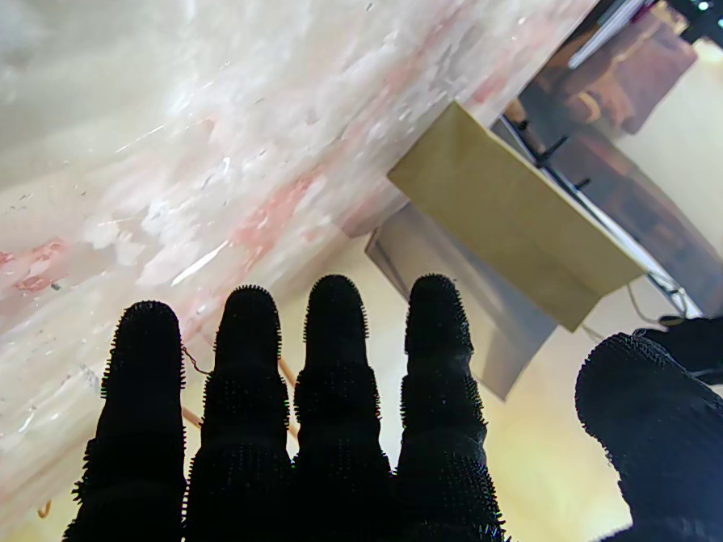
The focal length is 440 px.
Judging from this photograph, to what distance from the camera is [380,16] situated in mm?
212

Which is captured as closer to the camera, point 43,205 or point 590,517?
point 43,205

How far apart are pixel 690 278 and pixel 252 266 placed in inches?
60.91

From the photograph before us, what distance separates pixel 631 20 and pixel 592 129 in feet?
2.79

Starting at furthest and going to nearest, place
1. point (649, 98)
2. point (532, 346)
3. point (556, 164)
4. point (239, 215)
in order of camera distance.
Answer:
point (649, 98) → point (556, 164) → point (532, 346) → point (239, 215)

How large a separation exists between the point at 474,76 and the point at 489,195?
0.412 ft

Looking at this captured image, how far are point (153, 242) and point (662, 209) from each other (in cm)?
173.2

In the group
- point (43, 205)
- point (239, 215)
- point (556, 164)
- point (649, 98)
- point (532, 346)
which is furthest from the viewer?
point (649, 98)

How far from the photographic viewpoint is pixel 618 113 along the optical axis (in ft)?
5.46

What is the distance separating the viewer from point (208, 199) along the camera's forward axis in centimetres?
22.0

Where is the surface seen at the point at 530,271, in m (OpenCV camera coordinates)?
(0.188, 0.000, 0.501)

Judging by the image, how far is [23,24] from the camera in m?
0.09

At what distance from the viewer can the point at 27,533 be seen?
0.47 metres

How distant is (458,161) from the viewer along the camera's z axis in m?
0.49

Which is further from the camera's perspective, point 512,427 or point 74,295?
point 512,427

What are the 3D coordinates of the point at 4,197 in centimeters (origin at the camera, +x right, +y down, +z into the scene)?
(-10.2, -2.1, 12.1)

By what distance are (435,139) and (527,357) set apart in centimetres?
52.8

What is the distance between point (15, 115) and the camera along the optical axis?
106mm

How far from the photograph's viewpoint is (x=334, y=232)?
537mm

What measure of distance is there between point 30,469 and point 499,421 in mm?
683

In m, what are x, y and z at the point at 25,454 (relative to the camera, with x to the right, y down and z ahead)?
(-0.236, 0.129, 0.296)

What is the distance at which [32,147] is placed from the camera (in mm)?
116

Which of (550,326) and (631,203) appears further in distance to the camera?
(631,203)
